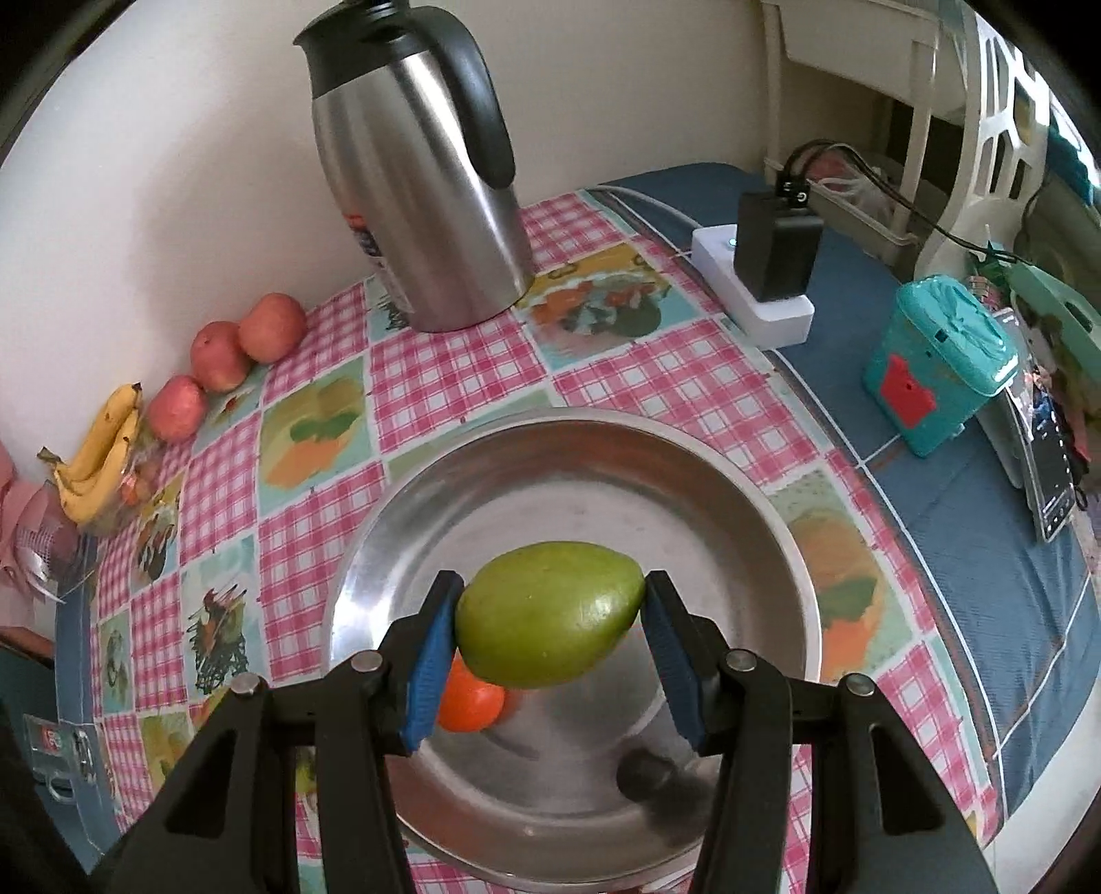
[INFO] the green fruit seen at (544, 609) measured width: 4.7 cm.
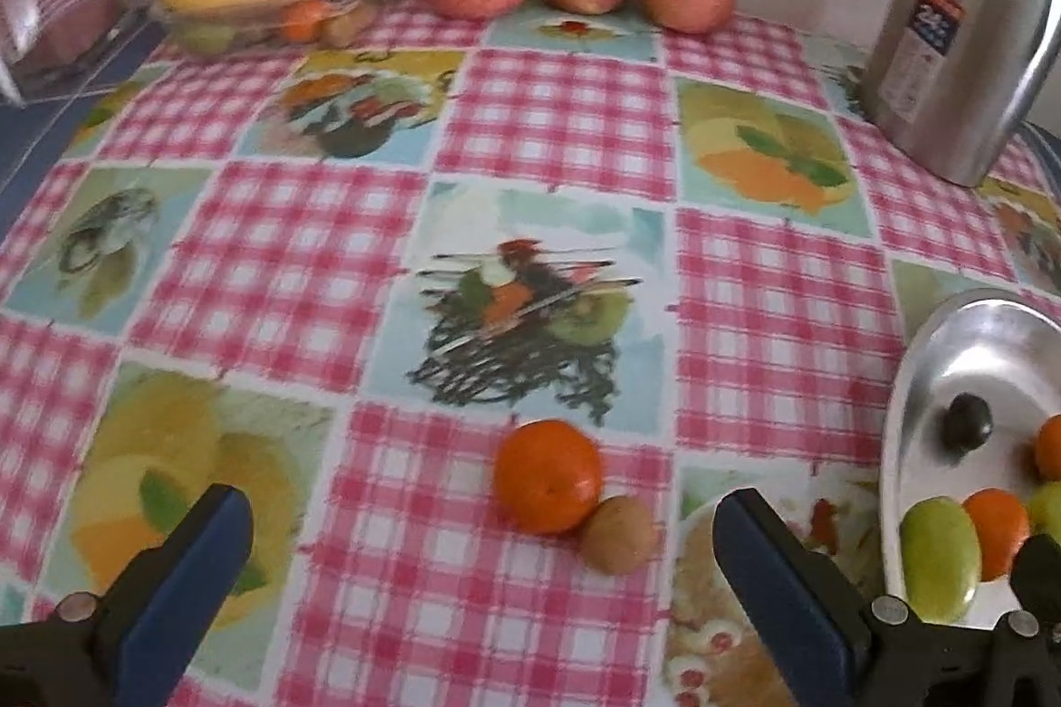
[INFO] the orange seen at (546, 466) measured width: 3.4 cm.
